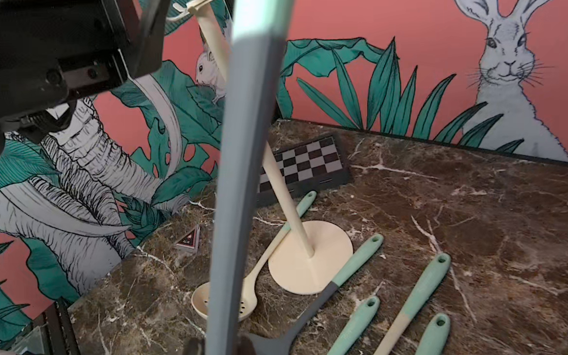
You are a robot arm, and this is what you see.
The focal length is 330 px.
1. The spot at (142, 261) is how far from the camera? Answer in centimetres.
Estimated at 67.3 cm.
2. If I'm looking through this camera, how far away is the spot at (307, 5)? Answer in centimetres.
Approximately 70.9 cm.
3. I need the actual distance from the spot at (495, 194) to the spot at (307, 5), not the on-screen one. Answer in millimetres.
I'd say 468 mm.
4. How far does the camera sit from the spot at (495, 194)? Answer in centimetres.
Approximately 56.6 cm.
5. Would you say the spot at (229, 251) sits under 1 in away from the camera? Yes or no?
no
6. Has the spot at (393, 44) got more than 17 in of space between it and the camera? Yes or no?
yes
